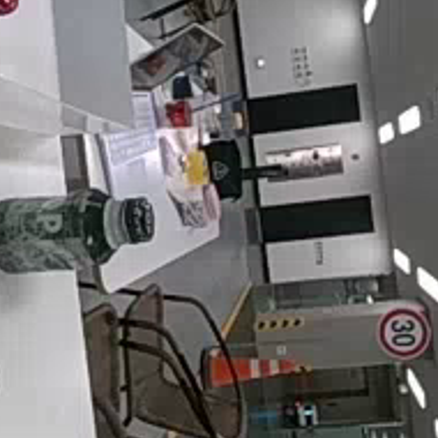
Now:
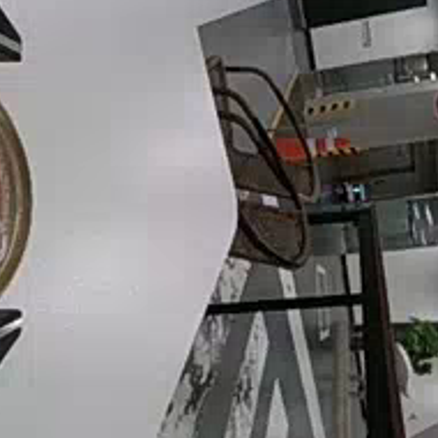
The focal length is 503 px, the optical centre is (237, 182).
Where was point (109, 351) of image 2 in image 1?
out of view
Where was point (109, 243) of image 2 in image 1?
out of view
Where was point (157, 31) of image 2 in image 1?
[30, 364]
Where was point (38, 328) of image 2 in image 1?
out of view
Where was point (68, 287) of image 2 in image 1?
out of view
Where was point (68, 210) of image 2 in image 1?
out of view
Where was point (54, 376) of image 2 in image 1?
out of view
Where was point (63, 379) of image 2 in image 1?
out of view
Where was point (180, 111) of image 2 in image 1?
[40, 431]
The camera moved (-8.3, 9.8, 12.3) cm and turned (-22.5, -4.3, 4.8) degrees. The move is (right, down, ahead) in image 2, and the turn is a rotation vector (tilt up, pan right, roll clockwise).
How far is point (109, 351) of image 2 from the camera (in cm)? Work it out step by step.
Same point in image 1: out of view, so can't triangulate
Estimated depth ≈ 24.1 cm
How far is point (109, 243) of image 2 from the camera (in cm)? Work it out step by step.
Same point in image 1: out of view, so can't triangulate
Estimated depth ≈ 25.5 cm
